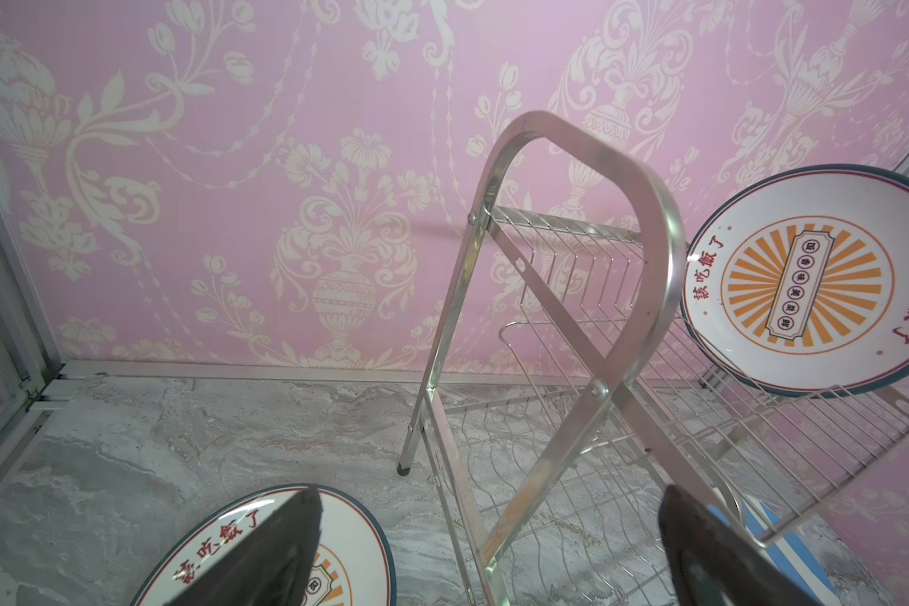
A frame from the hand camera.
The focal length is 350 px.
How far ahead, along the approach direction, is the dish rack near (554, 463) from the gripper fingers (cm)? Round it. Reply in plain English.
Around 7 cm forward.
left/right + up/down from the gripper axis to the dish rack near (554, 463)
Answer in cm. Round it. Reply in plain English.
It's 3 cm to the right and 7 cm down in the gripper's frame.
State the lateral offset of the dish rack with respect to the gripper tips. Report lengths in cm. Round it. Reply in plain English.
Close to 3 cm to the right.
